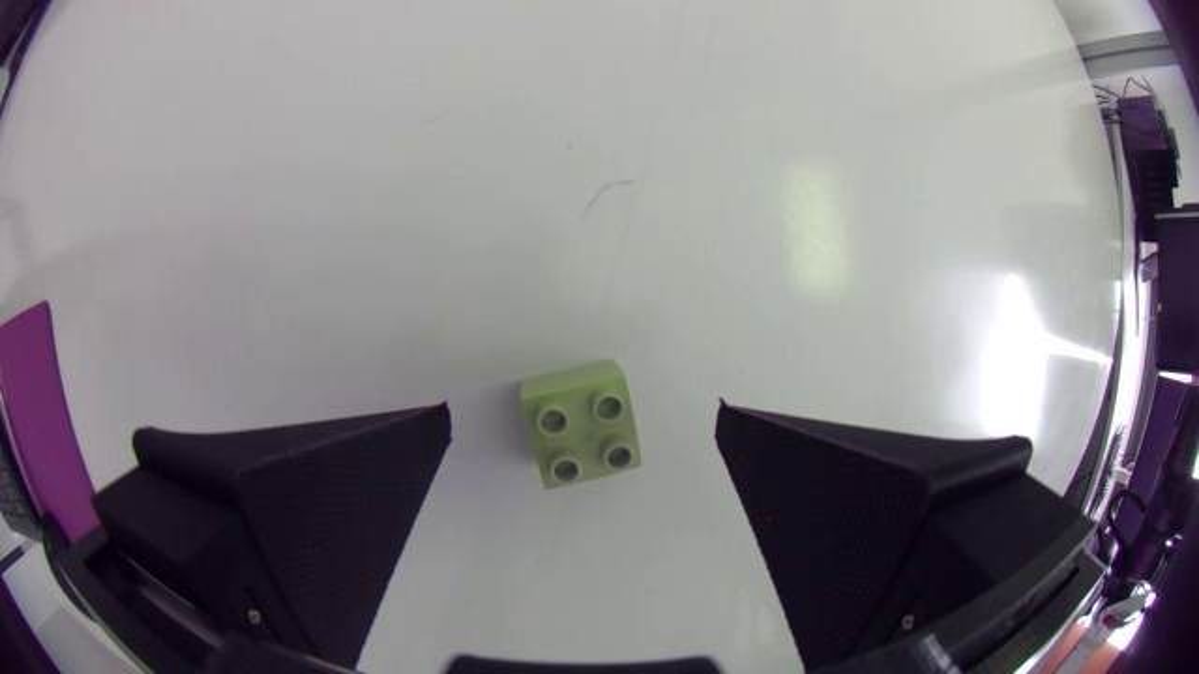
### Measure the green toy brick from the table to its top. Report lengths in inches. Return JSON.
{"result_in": 0.9}

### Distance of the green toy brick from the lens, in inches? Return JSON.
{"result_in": 4.7}

